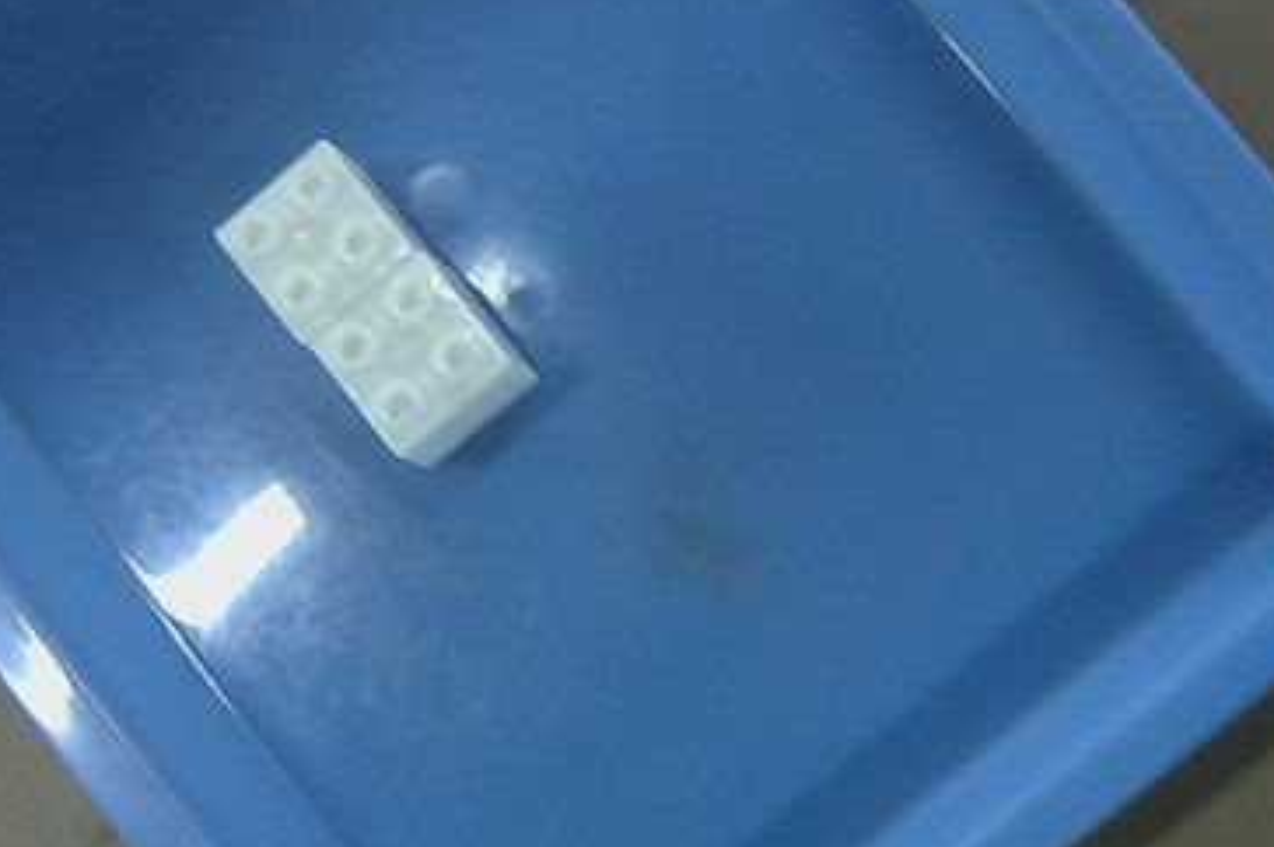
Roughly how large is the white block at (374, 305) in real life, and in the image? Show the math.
True span ~ 6.6 cm
Edges: (271, 185), (478, 427)
Span in the image = sqrt((478 - 271)**2 + (427 - 185)**2) = 318 px
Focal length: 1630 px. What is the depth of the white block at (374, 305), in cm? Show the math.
Depth = focal length * true span / span in the image = 1630 * 6.6 / 318 = 33.8 cm
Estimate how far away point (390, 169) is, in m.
0.36
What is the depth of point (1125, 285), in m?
0.35
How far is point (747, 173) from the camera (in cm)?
35.5
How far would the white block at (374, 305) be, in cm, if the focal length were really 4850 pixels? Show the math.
Depth = focal length * true span / span in the image = 4850 * 6.6 / 318 = 100.7 cm
